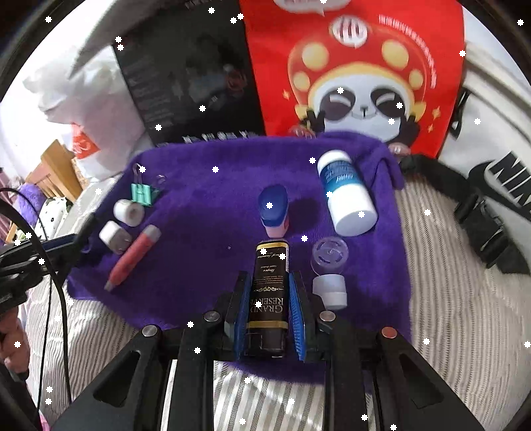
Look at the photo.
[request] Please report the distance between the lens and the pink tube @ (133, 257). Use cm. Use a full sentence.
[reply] From the lens, the pink tube @ (133, 257) is about 16.9 cm away.
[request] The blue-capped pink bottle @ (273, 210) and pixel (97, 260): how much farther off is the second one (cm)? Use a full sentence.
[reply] The depth of pixel (97, 260) minus the depth of the blue-capped pink bottle @ (273, 210) comes out to 3.5 cm.
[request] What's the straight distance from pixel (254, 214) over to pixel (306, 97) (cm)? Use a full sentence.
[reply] A string stretched from pixel (254, 214) to pixel (306, 97) would measure 13.4 cm.
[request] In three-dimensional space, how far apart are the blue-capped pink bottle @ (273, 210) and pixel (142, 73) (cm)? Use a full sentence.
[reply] Pixel (142, 73) lies at a distance from the blue-capped pink bottle @ (273, 210) of about 27.8 cm.
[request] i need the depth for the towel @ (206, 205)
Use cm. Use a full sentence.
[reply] In camera coordinates, the towel @ (206, 205) has a depth of 20.7 cm.
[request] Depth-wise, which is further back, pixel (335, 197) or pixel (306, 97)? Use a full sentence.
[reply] Of pixel (335, 197) and pixel (306, 97), the more remote from the camera is pixel (306, 97).
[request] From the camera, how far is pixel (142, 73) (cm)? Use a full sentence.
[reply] From where the picture was taken, pixel (142, 73) is about 18.6 cm away.
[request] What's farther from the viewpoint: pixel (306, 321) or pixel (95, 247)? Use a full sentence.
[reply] Of pixel (306, 321) and pixel (95, 247), the more distant from the viewpoint is pixel (95, 247).
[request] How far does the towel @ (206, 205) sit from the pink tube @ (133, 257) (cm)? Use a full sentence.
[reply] The pink tube @ (133, 257) and the towel @ (206, 205) are 9.5 cm apart.
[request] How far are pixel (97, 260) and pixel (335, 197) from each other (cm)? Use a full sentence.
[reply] The actual distance between pixel (97, 260) and pixel (335, 197) is close to 27.5 cm.
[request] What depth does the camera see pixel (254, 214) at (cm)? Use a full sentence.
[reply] The camera's distance to pixel (254, 214) comes out to 19.1 cm.
